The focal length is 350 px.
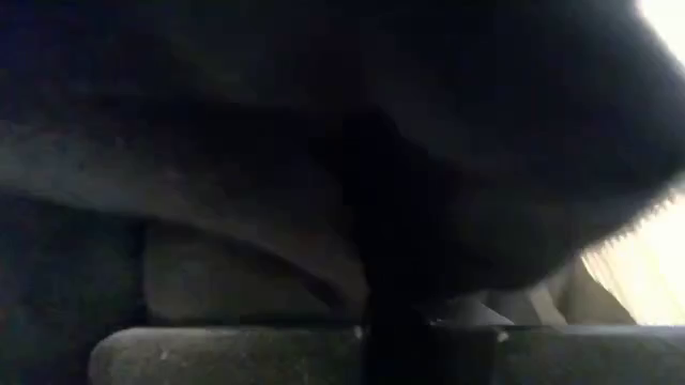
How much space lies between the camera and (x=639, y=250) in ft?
0.925

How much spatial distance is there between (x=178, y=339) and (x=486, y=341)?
3.5 centimetres

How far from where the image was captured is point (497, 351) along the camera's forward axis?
1.57 inches

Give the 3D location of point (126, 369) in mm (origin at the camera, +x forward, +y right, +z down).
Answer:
(36, -23, 18)

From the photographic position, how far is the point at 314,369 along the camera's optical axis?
0.036 meters

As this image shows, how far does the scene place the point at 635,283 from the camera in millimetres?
273

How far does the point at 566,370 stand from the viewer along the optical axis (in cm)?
3.5

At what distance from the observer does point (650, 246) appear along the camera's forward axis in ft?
0.931

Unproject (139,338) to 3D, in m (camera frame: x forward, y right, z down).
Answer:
(0.035, -0.021, 0.014)

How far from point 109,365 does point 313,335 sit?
0.86 inches

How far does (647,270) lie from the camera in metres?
0.277

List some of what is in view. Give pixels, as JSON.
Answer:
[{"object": "dark cloth", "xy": [320, 160]}]

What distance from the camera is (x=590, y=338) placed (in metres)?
0.035
